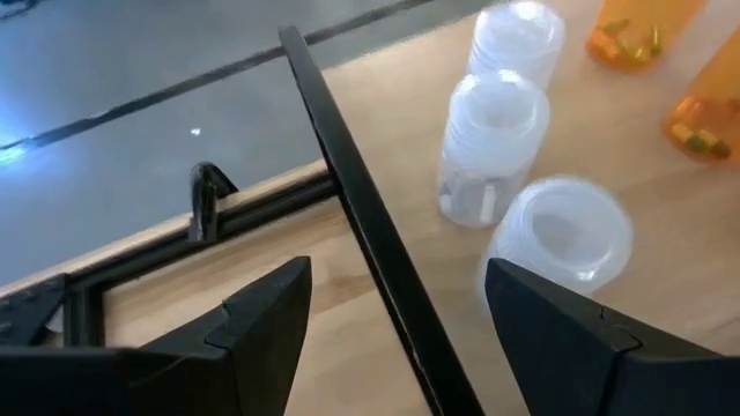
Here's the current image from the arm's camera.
- Starting from the current fingertip position, how should the arm move in the gripper frame to reach the black frame rail at (369, 231)? Answer in a sentence.
- Go 11 millimeters left, 3 millimeters up and 27 millimeters forward.
